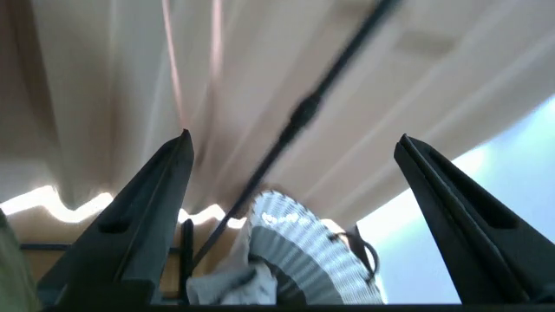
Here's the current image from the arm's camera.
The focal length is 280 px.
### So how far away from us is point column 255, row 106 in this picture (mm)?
681 millimetres.

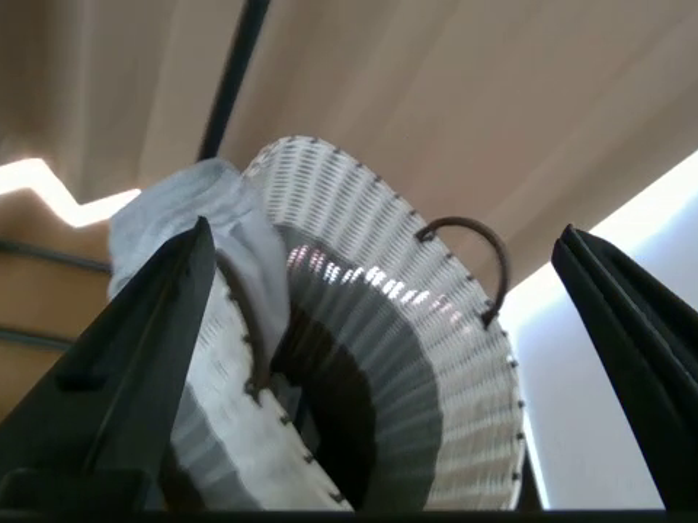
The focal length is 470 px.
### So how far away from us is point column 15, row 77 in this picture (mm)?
735 millimetres.

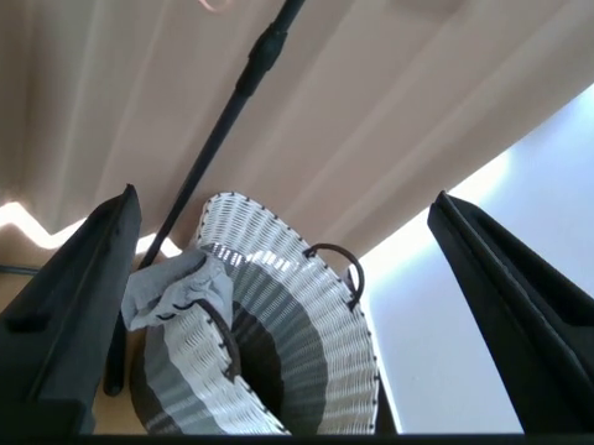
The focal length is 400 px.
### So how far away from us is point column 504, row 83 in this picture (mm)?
904 millimetres.

